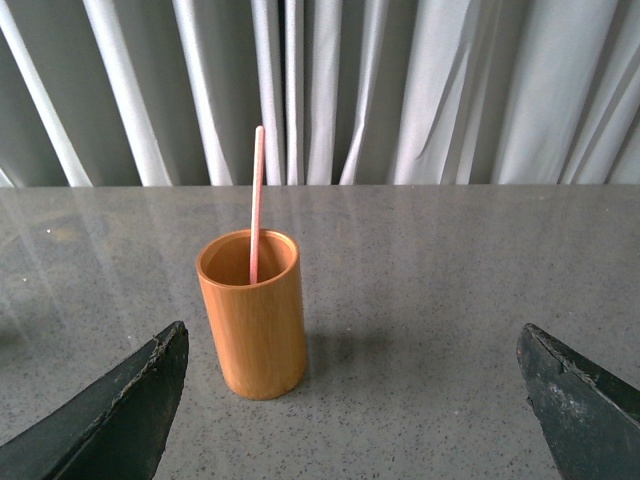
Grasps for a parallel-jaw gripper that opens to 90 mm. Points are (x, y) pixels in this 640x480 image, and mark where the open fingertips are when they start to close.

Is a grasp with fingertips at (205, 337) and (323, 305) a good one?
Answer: No

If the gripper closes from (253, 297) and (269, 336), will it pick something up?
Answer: Yes

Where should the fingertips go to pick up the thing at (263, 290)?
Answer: [[196, 298], [306, 274]]

